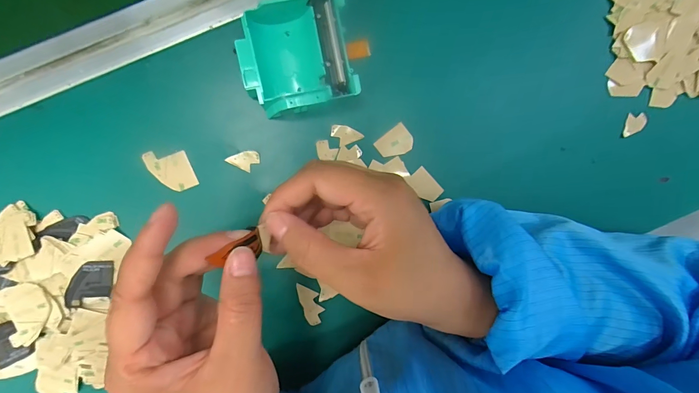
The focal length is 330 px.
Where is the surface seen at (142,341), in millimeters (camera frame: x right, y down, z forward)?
(-98, 68, 156)

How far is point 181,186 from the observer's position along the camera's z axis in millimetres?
265

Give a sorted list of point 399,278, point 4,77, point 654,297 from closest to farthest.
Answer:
point 399,278, point 654,297, point 4,77

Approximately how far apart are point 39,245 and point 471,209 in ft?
1.057

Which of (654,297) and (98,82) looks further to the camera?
(98,82)

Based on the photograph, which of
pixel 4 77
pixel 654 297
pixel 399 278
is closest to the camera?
pixel 399 278

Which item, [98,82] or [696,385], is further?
[98,82]

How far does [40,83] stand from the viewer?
0.830 feet

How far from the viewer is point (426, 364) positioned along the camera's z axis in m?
0.194

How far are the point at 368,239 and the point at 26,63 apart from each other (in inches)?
11.55

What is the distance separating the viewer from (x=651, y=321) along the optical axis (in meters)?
0.209

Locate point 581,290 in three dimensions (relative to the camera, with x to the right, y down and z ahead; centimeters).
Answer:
(14.6, 5.9, 20.8)

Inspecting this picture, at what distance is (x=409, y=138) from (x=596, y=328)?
18.0 cm

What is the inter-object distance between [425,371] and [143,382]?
14.5cm

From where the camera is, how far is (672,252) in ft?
0.789

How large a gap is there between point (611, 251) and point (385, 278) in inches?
6.49

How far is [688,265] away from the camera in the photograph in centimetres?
23.4

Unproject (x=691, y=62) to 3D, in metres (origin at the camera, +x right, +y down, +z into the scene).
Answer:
(0.286, -0.112, 0.276)

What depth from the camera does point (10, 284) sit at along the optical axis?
0.848ft

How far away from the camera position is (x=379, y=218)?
0.548 feet

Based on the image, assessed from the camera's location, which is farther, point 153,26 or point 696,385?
point 153,26

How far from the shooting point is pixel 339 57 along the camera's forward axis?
23.4cm

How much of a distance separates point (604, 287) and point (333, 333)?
0.201 metres
